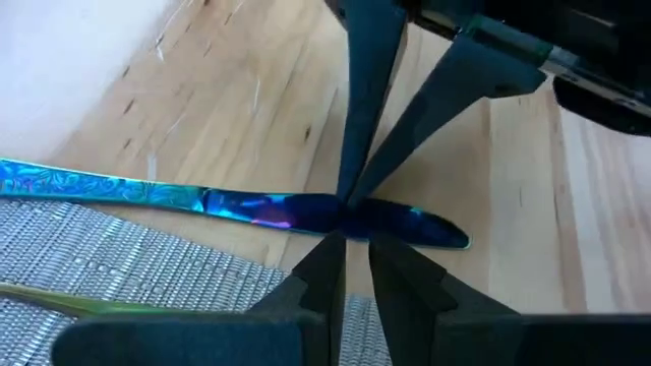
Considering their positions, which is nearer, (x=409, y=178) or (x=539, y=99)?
(x=409, y=178)

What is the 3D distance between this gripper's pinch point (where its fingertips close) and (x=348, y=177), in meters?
0.04

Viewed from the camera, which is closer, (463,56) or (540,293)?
(463,56)

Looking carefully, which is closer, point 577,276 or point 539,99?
point 577,276

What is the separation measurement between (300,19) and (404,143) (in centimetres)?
14.0

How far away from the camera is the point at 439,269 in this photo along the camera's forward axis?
0.08m

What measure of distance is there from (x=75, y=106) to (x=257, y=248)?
0.11 metres

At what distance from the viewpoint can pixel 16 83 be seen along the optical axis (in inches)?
6.05

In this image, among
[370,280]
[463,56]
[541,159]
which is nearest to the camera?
[463,56]

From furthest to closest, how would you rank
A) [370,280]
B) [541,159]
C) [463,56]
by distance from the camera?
1. [541,159]
2. [370,280]
3. [463,56]

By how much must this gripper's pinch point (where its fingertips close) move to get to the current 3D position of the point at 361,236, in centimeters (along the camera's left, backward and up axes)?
(-0.5, -4.0, -0.4)

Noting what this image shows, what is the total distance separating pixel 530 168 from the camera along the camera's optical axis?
0.621ft

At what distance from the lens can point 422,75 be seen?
214mm

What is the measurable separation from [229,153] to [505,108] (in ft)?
0.57

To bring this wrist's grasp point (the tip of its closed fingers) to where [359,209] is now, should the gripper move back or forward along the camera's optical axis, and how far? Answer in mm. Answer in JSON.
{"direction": "forward", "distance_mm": 44}

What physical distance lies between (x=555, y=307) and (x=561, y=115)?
0.14 m

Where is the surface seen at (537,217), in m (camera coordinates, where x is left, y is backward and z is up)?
(-0.111, -0.173, -0.016)

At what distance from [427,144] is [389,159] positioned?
0.189 feet

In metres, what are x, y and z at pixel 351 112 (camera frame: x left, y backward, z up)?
(-0.009, -0.133, 0.030)

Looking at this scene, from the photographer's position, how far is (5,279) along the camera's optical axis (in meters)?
0.12

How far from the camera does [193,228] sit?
142 millimetres

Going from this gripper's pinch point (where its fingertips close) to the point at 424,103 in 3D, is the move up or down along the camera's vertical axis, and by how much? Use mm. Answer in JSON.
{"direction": "up", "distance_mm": 49}

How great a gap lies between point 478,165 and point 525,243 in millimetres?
47

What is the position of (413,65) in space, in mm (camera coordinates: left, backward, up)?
(-56, -216, 80)

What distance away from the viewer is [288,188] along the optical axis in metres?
0.16

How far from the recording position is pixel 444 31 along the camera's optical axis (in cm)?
11.9

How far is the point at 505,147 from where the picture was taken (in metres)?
0.19
